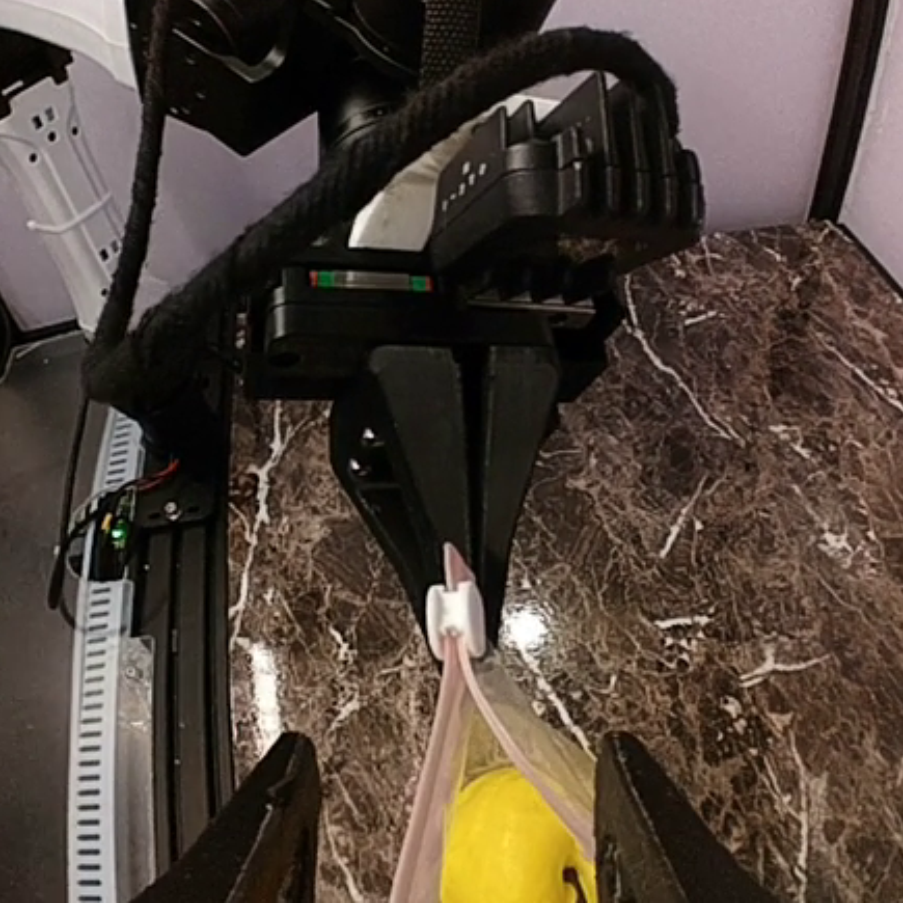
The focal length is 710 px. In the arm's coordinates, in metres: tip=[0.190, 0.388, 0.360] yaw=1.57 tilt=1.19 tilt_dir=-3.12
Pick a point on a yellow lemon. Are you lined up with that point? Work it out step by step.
Yellow lemon: at (509, 852)
Where the gripper would land, going straight down: (486, 867)
Offset right in the image ≈ 0.008 m
Offset up in the image ≈ 0.006 m
Image right, in the arm's axes = (cos(yaw), sin(yaw)) = (cos(1.57), sin(1.57)) = (0.001, 1.000)
Image up, in the arm's axes = (-sin(yaw), cos(yaw)) = (-1.000, 0.001)
Move = offset right × image right + offset up × image up = 0.008 × (0.001, 1.000) + 0.006 × (-1.000, 0.001) = (-0.006, 0.008) m
Goal = tip + move = (0.190, 0.388) + (-0.006, 0.008) = (0.184, 0.396) m
Distance to move = √((-0.006)² + 0.008²) = 0.010 m
Lined up (within 0.02 m)? 0.010 < 0.02, so yes
